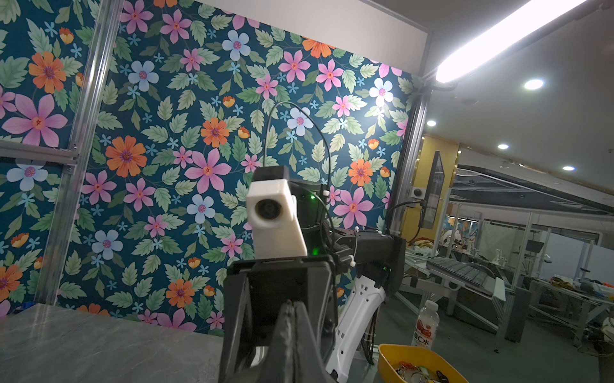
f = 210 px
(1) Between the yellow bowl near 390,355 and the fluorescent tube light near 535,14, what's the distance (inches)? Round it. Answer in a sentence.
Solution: The distance separating the yellow bowl near 390,355 and the fluorescent tube light near 535,14 is roughly 35 inches.
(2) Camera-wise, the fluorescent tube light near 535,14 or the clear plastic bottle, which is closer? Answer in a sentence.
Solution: Between the fluorescent tube light near 535,14 and the clear plastic bottle, the one closer to the camera is the fluorescent tube light.
